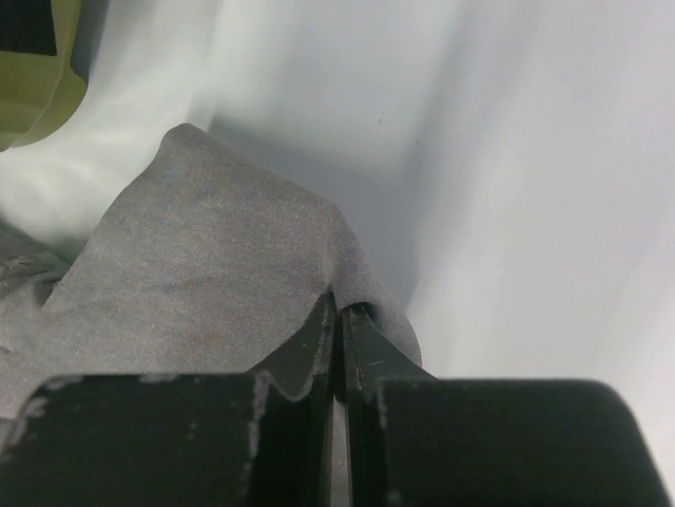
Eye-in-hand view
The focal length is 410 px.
Which is the more distant of point (423, 353) and the basket at (32, 74)?
Answer:
point (423, 353)
distance camera point (368, 224)
Answer:
21.9 cm
Distance of point (217, 73) from the lens?
Answer:
21.8 cm
Please estimate how far point (290, 187) lies from the basket at (32, 74).
Answer:
11.8 cm
how much further back is point (252, 126) compared to point (290, 187)
Answer:
4.9 cm
distance from point (66, 43) to point (642, 341)?
Answer:
31.4 cm
Next, the distance between point (423, 353) and point (217, 73).
Answer:
18.2 cm
